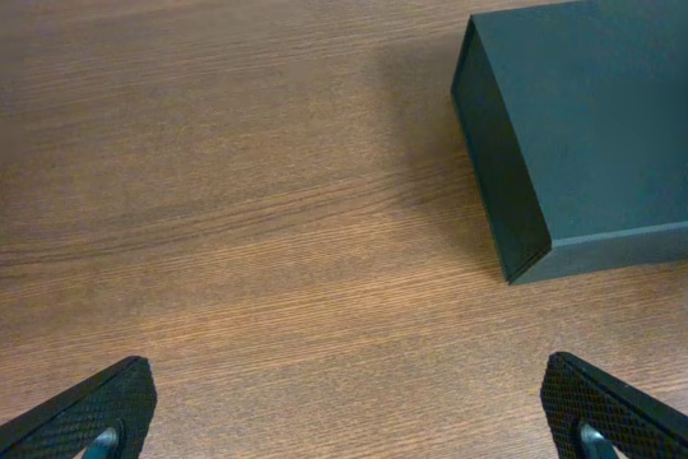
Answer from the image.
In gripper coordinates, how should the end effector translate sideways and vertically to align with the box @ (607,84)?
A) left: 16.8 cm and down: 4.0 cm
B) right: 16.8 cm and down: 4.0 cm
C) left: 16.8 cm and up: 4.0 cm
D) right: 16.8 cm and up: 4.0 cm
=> D
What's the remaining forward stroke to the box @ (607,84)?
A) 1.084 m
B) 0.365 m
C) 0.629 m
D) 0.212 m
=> D
